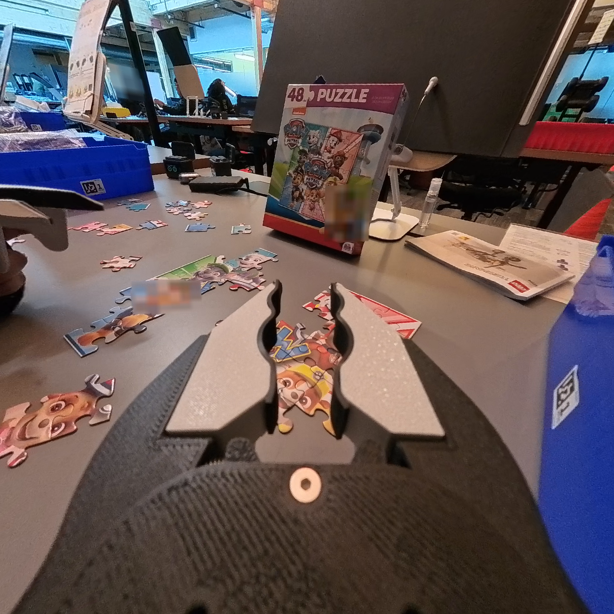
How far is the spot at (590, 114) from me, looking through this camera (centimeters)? Looks like 448.2 centimeters.
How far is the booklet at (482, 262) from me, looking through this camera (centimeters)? Looks like 38.7 centimeters.
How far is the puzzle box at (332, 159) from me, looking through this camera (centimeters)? Looks like 37.1 centimeters.
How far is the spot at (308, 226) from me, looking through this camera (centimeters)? Looks like 40.9 centimeters.
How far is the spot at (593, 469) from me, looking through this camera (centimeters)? Looks like 11.6 centimeters.
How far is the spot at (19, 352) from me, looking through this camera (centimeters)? Looks like 22.9 centimeters.
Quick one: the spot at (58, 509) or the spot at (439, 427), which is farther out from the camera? The spot at (58, 509), it's more distant.
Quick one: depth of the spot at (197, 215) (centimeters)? Estimated at 53.0 centimeters.
